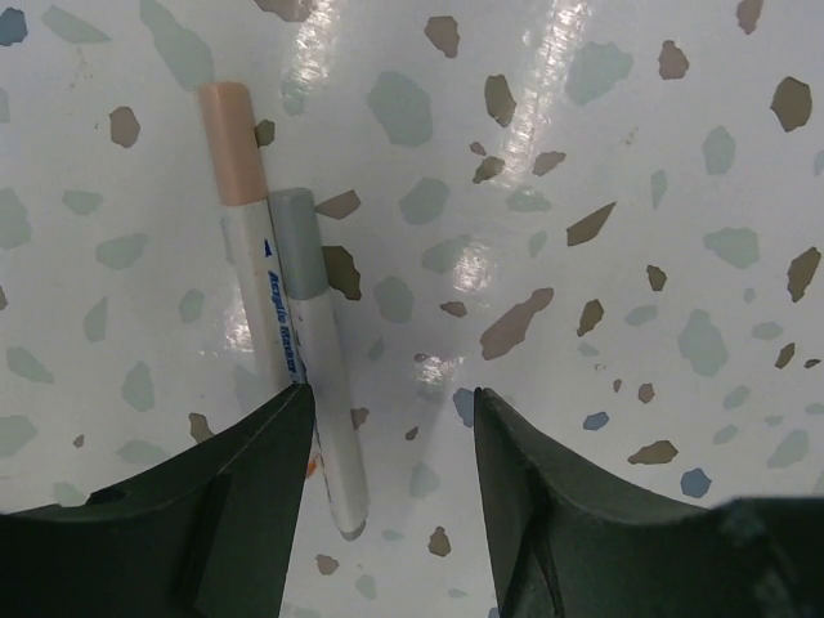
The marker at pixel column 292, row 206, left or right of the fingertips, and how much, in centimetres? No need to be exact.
3 left
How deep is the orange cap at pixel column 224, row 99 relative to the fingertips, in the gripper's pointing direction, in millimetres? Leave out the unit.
48
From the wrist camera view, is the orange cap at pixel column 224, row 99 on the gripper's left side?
Yes.
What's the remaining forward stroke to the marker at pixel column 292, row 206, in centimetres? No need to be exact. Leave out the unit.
4
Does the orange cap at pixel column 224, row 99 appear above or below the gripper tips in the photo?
Above.
